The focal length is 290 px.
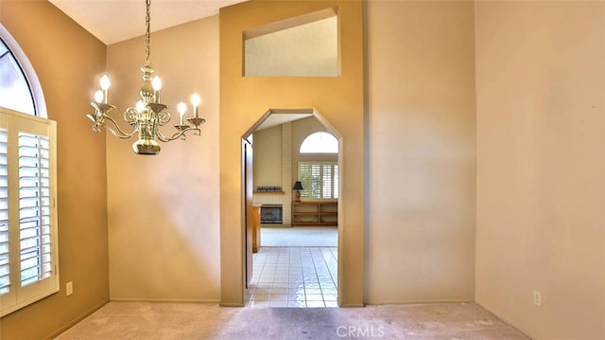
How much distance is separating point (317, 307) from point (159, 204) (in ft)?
6.84

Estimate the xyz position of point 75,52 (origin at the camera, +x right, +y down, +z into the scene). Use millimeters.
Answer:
(-2158, -1113, 2723)

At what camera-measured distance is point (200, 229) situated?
319 centimetres

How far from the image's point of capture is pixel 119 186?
3184 mm

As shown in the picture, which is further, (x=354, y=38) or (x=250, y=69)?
(x=250, y=69)

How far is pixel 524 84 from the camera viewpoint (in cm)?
262

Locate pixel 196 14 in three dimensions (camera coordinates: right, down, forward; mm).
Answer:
(-1156, -1685, 3117)

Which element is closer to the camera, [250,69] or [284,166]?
[250,69]

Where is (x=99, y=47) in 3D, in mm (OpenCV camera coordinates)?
(-2162, -1300, 3059)

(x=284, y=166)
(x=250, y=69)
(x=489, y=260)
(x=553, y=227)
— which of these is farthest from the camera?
(x=284, y=166)

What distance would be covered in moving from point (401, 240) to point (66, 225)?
3.33 metres

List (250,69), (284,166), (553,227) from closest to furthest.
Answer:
1. (553,227)
2. (250,69)
3. (284,166)

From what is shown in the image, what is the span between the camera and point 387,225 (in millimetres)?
3227

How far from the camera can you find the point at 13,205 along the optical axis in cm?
211

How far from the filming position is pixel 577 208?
212 cm

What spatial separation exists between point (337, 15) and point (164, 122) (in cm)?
235

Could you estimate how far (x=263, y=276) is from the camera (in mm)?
4188

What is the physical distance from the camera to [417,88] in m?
3.24

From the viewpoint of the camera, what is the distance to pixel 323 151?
9.12 m

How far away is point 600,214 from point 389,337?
183cm

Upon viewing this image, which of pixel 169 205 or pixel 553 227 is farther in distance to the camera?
pixel 169 205

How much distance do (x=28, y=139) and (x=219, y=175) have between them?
1555mm

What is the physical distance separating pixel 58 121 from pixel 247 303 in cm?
255
